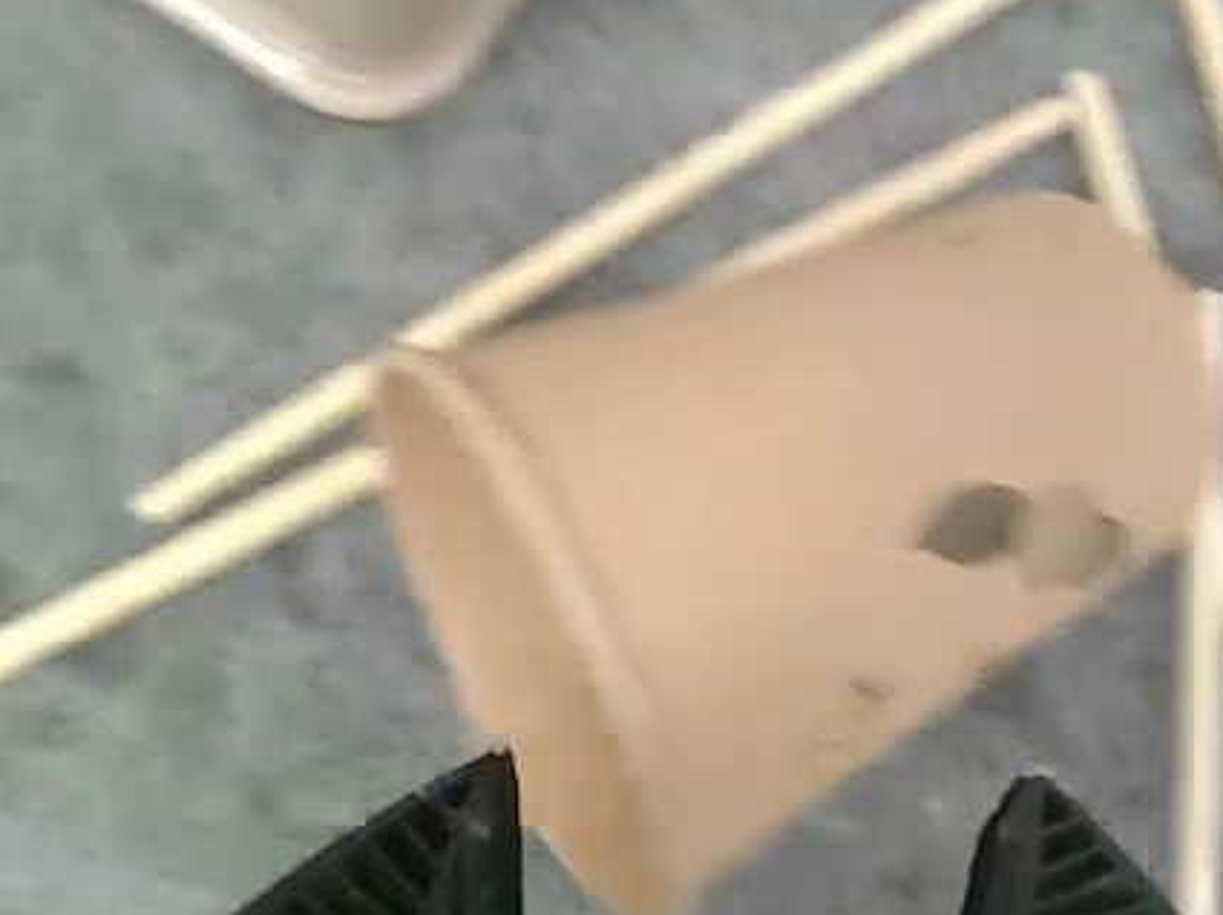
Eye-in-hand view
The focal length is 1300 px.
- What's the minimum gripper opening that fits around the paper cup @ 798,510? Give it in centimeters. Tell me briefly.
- Width-wise, the paper cup @ 798,510 comes in at 5.7 cm.
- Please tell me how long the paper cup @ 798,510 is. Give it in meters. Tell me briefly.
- The length of the paper cup @ 798,510 is about 0.099 m.
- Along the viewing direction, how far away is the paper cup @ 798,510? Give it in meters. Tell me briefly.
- The z-distance from the camera to the paper cup @ 798,510 is 0.130 m.
